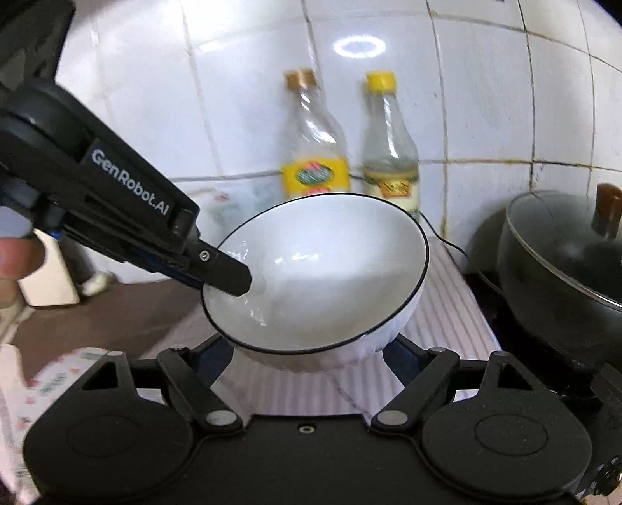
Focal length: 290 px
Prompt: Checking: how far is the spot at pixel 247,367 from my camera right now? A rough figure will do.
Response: ~28cm

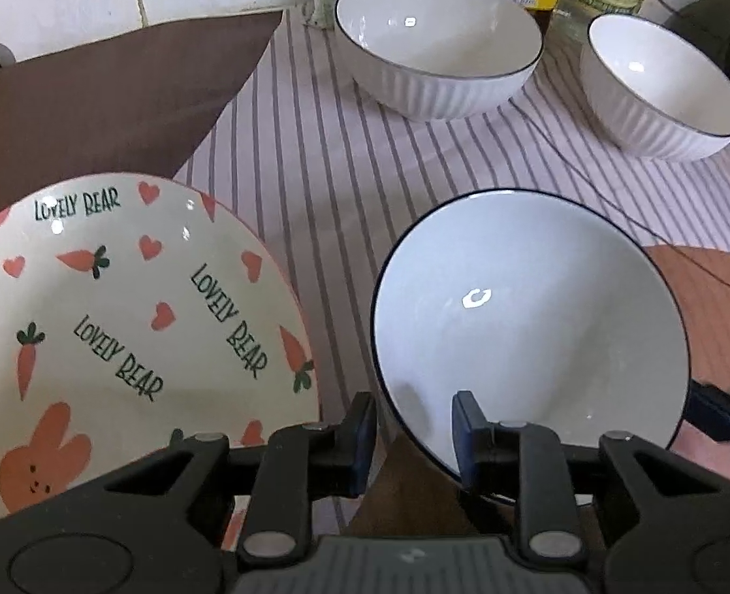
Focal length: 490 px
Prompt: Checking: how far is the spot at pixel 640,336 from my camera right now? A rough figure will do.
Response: ~17cm

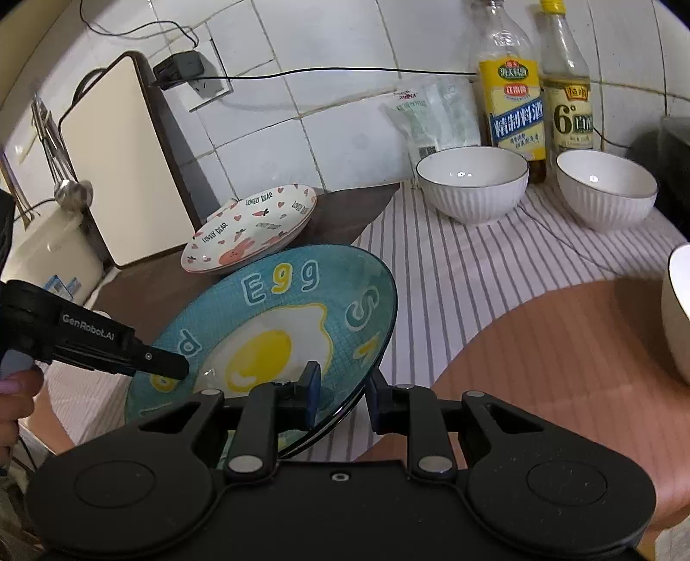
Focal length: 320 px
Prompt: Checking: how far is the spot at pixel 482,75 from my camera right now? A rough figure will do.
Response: ~28cm

